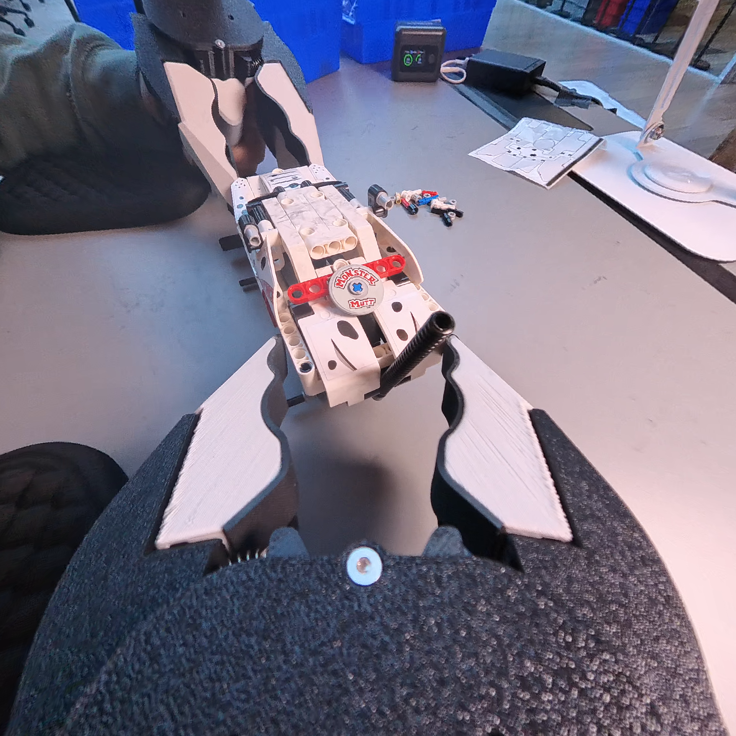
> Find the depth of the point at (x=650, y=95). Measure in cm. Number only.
235.1
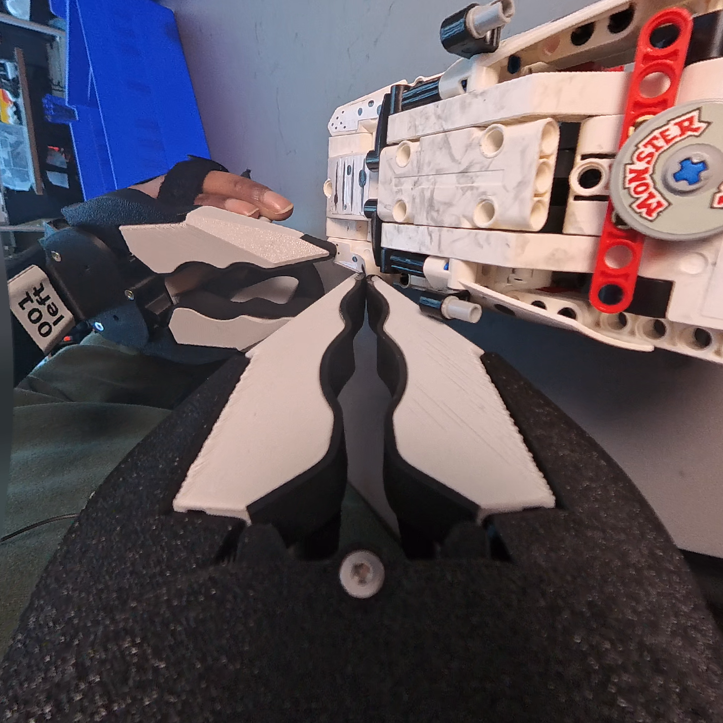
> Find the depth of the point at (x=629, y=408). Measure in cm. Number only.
15.7
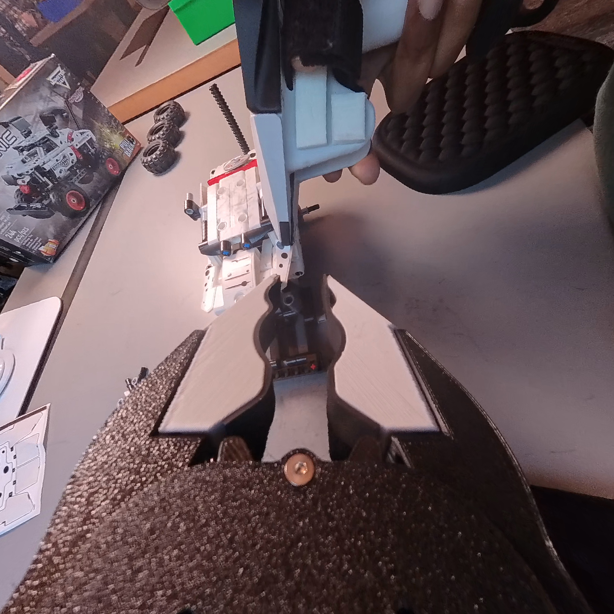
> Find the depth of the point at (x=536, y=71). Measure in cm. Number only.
21.6
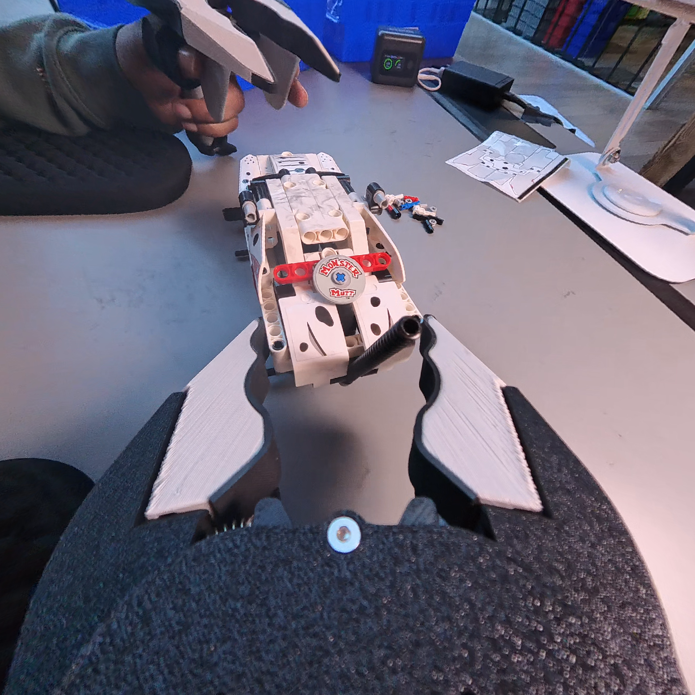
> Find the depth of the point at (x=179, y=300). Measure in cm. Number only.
21.4
